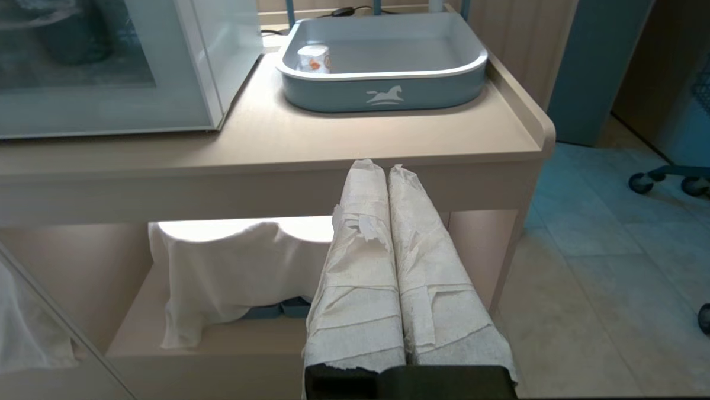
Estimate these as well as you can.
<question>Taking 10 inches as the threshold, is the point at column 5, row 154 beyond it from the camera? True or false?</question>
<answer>true</answer>
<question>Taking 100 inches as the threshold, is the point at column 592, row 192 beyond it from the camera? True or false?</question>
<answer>false</answer>
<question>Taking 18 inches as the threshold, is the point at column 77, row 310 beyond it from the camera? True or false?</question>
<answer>true</answer>
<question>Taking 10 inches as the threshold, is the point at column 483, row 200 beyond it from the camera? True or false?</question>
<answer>true</answer>
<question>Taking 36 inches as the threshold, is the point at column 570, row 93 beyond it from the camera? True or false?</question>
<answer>true</answer>
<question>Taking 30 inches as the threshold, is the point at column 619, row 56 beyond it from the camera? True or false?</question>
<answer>true</answer>
